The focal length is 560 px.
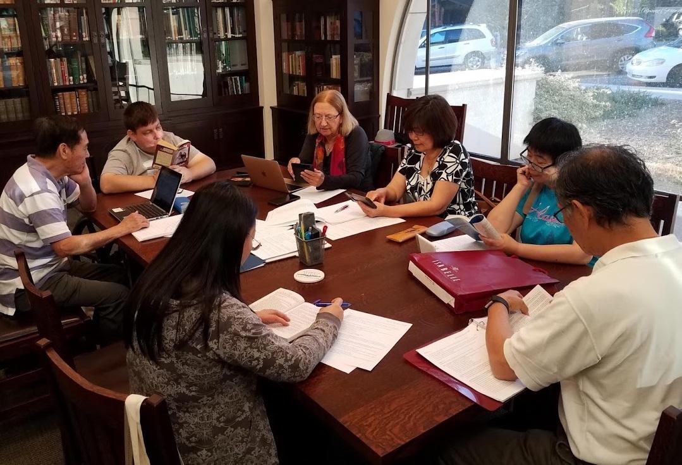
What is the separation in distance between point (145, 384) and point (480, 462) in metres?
0.77

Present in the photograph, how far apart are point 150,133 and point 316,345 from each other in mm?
1991

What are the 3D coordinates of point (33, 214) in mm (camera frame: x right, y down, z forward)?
(-1126, -67, 2053)

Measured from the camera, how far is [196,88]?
5.01 meters

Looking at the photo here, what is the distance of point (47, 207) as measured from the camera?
2.06 metres

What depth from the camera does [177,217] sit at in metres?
2.36

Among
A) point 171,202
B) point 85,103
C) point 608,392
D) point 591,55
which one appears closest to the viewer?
point 608,392

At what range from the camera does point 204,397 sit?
1.22m

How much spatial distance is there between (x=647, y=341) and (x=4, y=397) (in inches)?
97.4

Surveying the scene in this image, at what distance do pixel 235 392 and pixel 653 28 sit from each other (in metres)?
3.26

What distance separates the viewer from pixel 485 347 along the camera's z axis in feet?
4.43

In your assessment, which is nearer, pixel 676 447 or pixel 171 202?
pixel 676 447

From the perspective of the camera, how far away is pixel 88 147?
448 cm

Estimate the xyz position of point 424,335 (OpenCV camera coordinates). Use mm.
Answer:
(211, 260, 1417)

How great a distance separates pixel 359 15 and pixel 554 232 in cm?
315

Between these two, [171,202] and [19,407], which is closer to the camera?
[19,407]

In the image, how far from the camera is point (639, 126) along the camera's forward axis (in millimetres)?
3486

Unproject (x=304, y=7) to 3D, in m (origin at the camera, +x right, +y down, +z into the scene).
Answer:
(-0.31, -1.92, 4.80)

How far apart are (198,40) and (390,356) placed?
4311mm

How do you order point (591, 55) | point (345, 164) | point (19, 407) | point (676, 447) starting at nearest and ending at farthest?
point (676, 447)
point (19, 407)
point (345, 164)
point (591, 55)

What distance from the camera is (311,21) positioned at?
4.77m

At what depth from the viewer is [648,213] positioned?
45.9 inches

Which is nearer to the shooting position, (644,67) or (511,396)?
(511,396)
